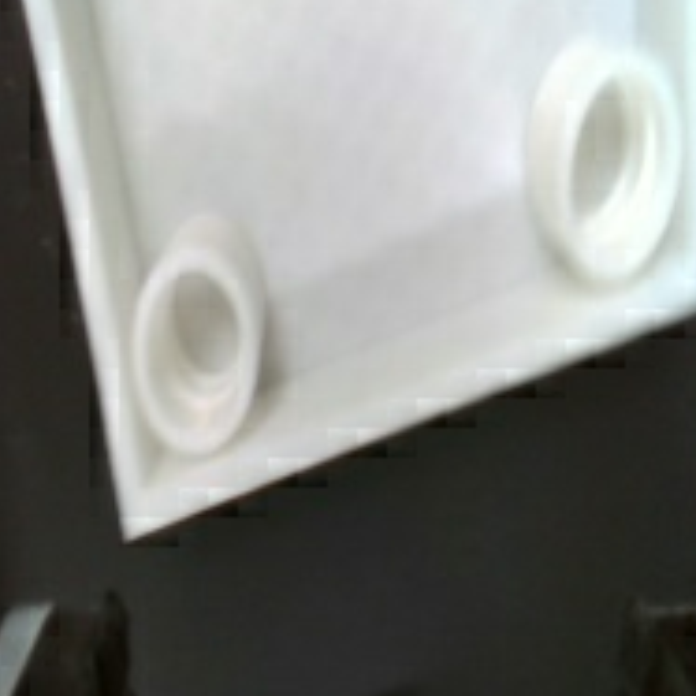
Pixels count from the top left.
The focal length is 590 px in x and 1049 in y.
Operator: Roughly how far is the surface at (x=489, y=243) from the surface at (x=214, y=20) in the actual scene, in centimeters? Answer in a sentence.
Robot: The distance from the surface at (x=489, y=243) to the surface at (x=214, y=20) is 8.9 centimeters.
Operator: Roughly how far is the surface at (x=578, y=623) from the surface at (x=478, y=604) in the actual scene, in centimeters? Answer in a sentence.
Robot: The distance from the surface at (x=578, y=623) to the surface at (x=478, y=604) is 3.8 centimeters.
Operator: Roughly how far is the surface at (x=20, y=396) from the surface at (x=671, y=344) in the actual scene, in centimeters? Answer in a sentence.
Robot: The distance from the surface at (x=20, y=396) to the surface at (x=671, y=344) is 20.7 centimeters.
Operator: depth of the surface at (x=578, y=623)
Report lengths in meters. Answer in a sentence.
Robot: From where the picture was taken, the surface at (x=578, y=623) is about 0.214 meters away.
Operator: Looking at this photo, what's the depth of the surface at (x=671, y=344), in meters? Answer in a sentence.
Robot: The estimated depth of the surface at (x=671, y=344) from the camera is 0.195 meters.
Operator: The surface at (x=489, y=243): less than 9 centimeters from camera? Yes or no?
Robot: No
